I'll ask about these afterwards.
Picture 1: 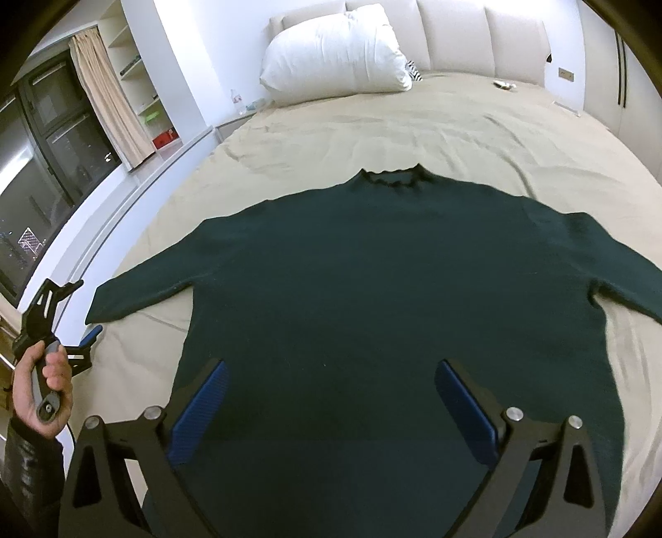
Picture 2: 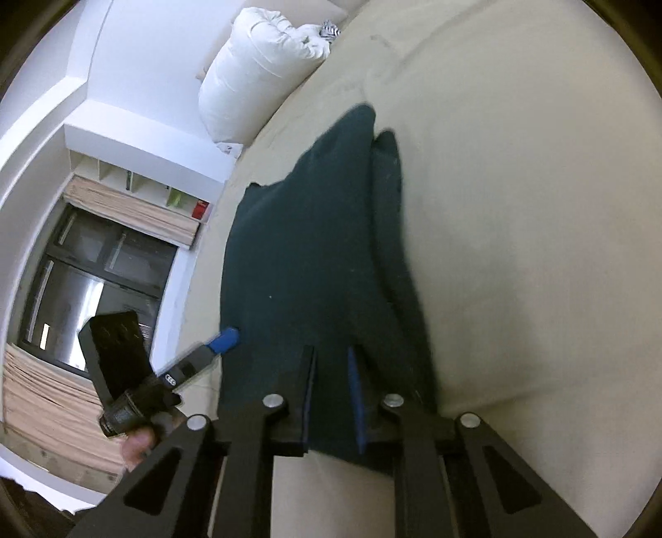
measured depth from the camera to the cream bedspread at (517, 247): 9.5 cm
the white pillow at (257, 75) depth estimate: 76.5 cm
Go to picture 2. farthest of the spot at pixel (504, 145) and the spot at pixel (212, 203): the spot at pixel (212, 203)
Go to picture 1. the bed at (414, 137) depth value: 48.2 cm
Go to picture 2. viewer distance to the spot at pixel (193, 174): 177.3 cm
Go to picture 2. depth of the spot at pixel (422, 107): 18.2 cm
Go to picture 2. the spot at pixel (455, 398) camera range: 9.7 cm
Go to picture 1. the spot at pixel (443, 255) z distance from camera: 25.6 cm
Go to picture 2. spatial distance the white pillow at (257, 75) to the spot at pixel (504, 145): 111.5 cm
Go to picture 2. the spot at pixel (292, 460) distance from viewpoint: 16.7 cm
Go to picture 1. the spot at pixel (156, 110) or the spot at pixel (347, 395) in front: the spot at pixel (347, 395)
